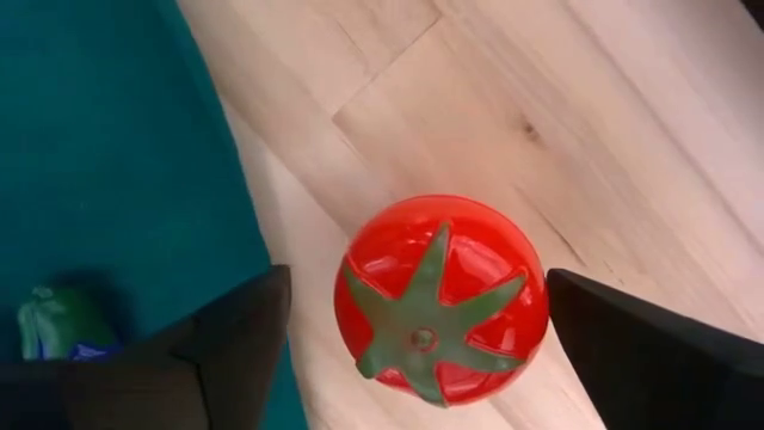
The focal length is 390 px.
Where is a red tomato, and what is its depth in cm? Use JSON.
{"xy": [442, 308], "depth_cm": 8.7}
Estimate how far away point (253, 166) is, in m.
0.134
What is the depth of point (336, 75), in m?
0.128
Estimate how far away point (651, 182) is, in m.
0.124
